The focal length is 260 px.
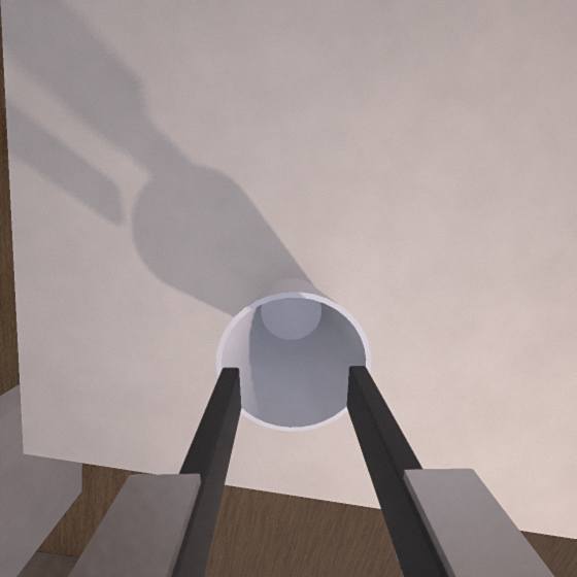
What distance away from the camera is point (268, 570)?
1661 millimetres

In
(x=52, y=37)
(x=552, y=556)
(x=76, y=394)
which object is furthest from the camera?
(x=552, y=556)

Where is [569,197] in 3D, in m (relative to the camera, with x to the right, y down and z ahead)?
(0.235, -0.076, 0.219)

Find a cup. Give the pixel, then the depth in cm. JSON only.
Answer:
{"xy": [293, 357], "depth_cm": 22.1}

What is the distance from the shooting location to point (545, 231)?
0.226 m

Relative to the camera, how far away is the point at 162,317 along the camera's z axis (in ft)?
0.798

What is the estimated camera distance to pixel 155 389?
26.2 cm

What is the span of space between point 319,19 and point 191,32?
9.4cm

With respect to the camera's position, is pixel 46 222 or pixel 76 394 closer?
pixel 46 222

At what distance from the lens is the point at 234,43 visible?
191mm

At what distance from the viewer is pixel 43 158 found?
0.687ft

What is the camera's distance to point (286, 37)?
0.191 meters

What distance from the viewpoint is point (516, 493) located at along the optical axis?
0.976 ft

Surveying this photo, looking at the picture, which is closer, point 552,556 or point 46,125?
point 46,125

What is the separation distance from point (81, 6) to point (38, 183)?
13.1 centimetres

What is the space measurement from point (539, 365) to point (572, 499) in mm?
189

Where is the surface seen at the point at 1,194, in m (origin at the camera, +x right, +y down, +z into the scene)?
(-1.208, -0.397, 1.101)

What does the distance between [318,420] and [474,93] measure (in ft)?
0.867
